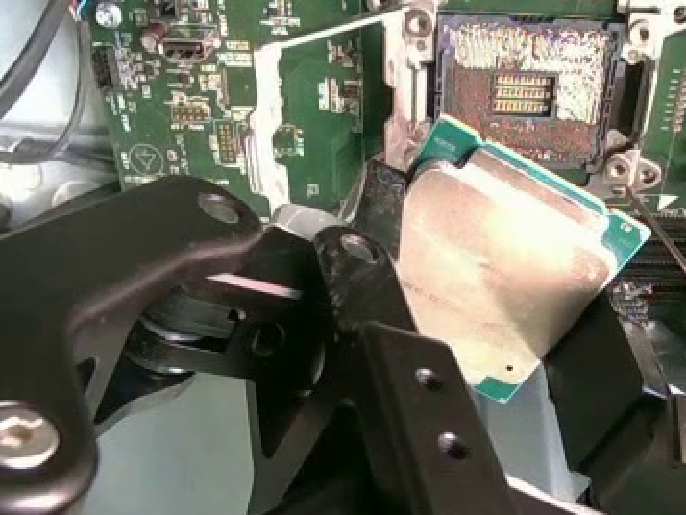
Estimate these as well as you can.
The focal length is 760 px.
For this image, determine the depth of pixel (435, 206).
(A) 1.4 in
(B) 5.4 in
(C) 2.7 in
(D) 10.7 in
B
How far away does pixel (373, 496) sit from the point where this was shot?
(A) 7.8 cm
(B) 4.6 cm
A
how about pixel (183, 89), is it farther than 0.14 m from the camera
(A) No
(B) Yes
B
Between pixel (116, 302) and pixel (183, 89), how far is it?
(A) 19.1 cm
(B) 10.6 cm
A
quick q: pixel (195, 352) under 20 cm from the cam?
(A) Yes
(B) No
A
